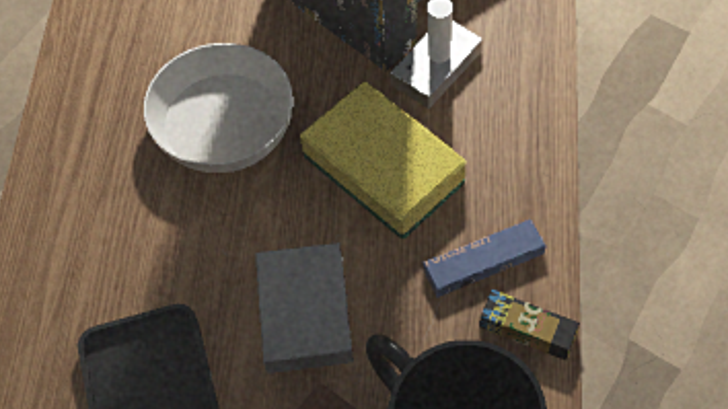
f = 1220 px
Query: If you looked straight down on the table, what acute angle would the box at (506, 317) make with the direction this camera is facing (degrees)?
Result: 61
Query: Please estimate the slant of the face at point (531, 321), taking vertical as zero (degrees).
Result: 89
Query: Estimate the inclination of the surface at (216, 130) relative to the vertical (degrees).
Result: 90
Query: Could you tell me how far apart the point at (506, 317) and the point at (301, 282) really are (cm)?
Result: 12.7
